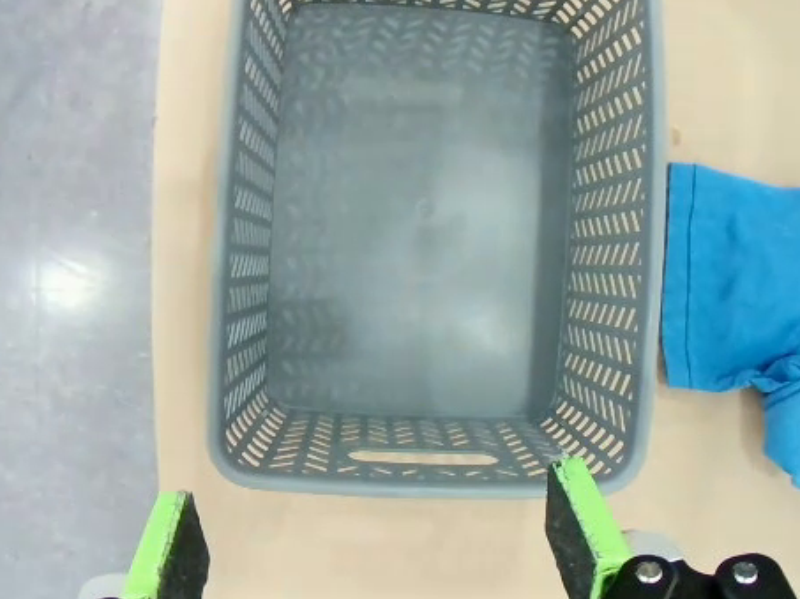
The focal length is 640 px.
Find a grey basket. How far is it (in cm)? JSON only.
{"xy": [444, 218], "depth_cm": 42.1}
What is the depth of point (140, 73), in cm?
125.4
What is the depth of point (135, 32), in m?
1.25
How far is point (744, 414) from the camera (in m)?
0.44
